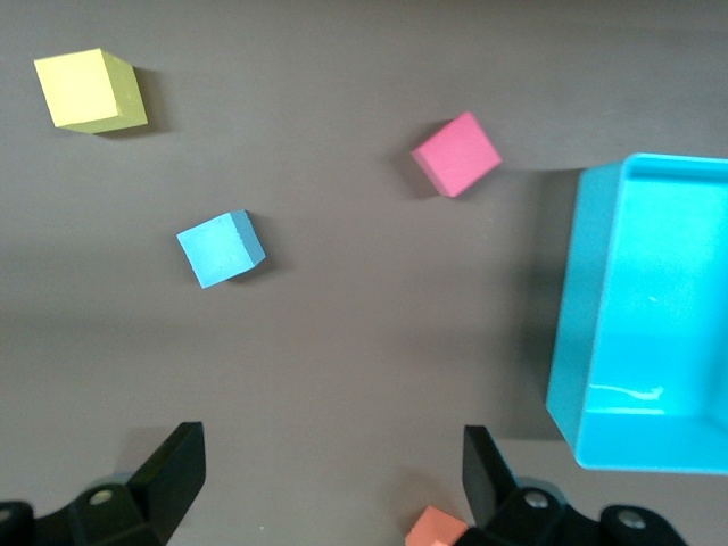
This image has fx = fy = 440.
Q: How far is the point at x=248, y=87 from me, looking through this camera, in mm? A rough figure will do.
A: 468 millimetres.
Q: How far does the point at x=488, y=83 lie from the point of view of this shot, in mm? A rough figure will do.
A: 472 millimetres.
Q: What's the range from the camera to the point at x=398, y=47, in mm? A rough figure will do.
A: 463 millimetres.
Q: Find the distance between the point at x=705, y=61 and the camera. Report lengths in mm. A rough figure will do.
A: 471 millimetres.
Q: How far is it from the point at x=418, y=124 over to the point at x=365, y=222, in mm? A rough figure will do.
A: 121 millimetres.
Q: What distance is the point at x=418, y=124 from the camera at, in mm? A rough figure will do.
A: 479 millimetres.
Q: how far the point at x=299, y=199 from the point at x=488, y=83
Report lengths in mm. A rough figure will do.
A: 241 millimetres.
